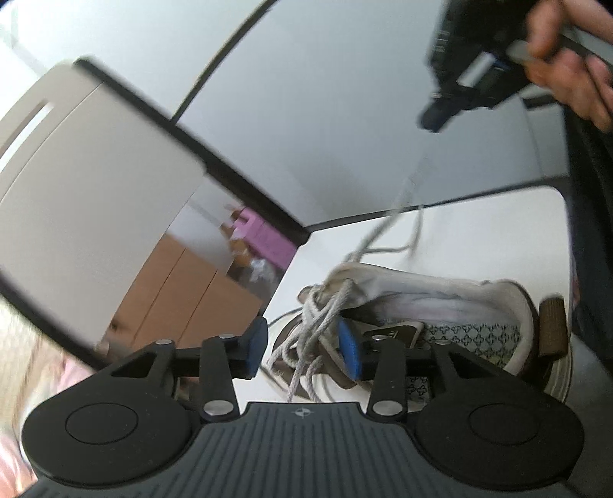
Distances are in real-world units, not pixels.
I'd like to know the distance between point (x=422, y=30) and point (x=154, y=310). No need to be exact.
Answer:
Estimated: 1.05 m.
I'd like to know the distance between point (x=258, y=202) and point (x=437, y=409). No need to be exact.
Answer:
Estimated: 0.40 m.
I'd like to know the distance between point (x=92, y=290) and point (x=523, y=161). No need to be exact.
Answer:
Estimated: 0.88 m.
